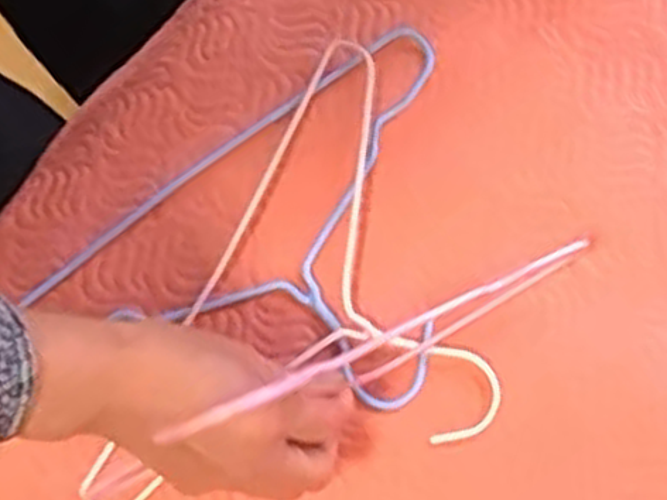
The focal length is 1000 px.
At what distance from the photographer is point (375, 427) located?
0.55m

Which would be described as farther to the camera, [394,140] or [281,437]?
[394,140]

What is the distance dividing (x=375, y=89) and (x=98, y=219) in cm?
17.8

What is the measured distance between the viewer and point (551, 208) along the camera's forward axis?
0.56m

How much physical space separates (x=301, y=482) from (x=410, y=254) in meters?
0.15

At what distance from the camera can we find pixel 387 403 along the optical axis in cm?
54.9

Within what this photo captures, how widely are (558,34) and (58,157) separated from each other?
31.3cm

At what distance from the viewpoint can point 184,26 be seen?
64.7 cm

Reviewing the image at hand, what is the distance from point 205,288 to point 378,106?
0.471 ft

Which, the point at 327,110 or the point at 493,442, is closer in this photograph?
the point at 493,442

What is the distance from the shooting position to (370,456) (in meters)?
0.54

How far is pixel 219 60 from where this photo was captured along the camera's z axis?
2.029ft

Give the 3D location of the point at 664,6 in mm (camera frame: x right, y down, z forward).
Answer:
(198, -146, 575)

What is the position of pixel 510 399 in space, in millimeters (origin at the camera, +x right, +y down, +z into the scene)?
(96, 81, 540)

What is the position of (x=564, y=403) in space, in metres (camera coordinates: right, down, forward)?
(0.125, 0.083, 0.537)

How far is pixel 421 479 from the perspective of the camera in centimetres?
53.8

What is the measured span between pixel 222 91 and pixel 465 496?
276mm

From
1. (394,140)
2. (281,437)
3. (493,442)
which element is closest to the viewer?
(281,437)

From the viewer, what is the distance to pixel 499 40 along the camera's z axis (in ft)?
1.95

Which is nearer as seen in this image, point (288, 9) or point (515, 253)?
point (515, 253)

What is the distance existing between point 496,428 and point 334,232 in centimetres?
14.1

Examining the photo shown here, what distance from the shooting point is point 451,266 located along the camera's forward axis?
1.854 ft

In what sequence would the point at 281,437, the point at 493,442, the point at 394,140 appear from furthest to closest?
the point at 394,140
the point at 493,442
the point at 281,437
